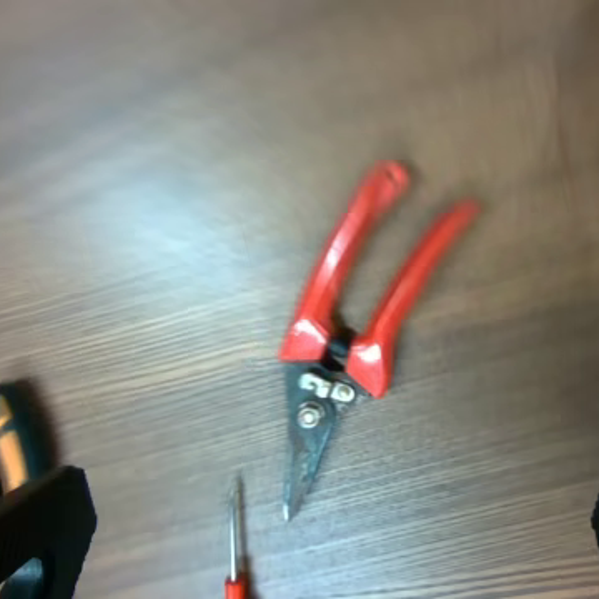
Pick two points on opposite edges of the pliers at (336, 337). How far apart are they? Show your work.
True size: about 4.7 cm
Opposite edges: (294, 317), (391, 365)
Size in the image = sqrt((391 - 294)^2 + (365 - 317)^2) = 108 px
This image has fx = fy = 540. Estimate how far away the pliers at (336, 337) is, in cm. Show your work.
Depth = focal length * true size / size in the image = 540 * 4.7 / 108 = 23.5 cm
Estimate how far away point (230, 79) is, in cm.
24.0
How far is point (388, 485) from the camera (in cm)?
25.7
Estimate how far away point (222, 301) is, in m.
0.257
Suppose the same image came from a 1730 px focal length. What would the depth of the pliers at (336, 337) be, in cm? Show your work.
Depth = focal length * true size / size in the image = 1730 * 4.7 / 108 = 75.3 cm
